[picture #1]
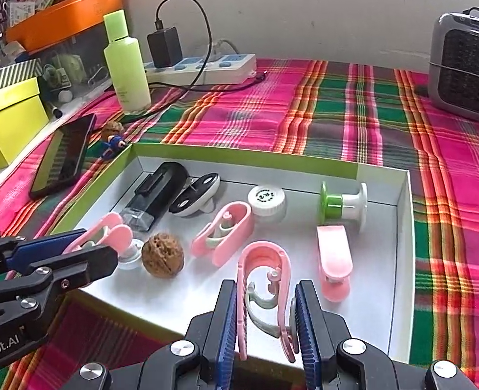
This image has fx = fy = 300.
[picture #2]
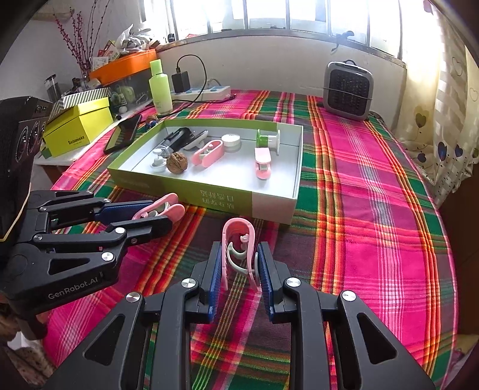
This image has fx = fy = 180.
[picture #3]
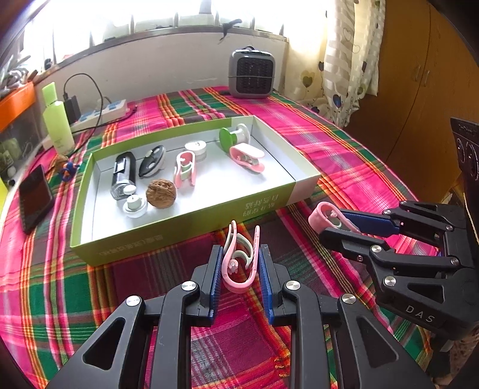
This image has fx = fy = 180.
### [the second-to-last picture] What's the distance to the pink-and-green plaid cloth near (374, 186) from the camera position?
19 cm.

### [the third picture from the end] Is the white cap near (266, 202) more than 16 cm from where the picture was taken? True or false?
True.

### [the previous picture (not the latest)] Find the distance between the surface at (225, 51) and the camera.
49 cm.

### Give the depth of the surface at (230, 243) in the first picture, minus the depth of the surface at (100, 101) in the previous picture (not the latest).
-20 cm.

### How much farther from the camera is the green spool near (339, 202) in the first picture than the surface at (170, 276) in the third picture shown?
6 cm.

